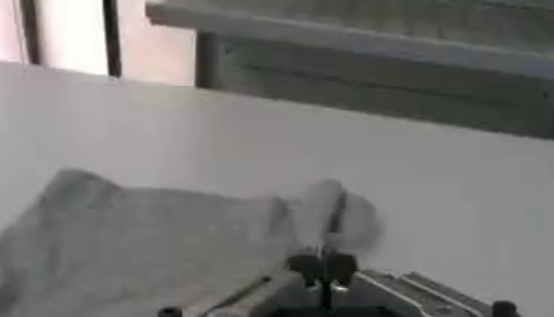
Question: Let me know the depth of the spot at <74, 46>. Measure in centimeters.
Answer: about 172.1cm

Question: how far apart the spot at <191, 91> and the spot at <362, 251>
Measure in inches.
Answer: about 8.8in

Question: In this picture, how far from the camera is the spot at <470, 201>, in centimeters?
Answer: about 28.5cm

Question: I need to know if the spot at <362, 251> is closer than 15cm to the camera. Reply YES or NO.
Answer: NO

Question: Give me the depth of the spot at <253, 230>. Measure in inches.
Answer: about 9.8in

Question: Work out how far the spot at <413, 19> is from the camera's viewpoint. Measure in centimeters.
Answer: about 97.4cm

